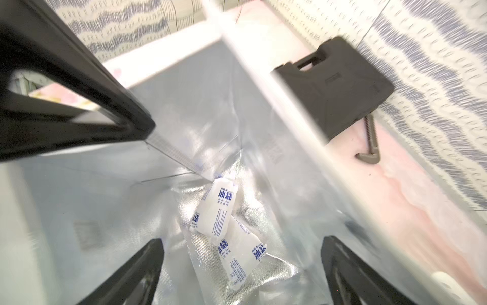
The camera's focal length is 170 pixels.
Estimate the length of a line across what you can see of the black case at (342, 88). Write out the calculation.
True size ~ 19.3 cm
Edge pixels: (314, 52), (364, 116)
Size in pixels = sqrt((364 - 314)**2 + (116 - 52)**2) = 81 px
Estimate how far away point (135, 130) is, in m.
0.11
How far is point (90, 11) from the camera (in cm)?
41.0
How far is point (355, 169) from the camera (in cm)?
37.5
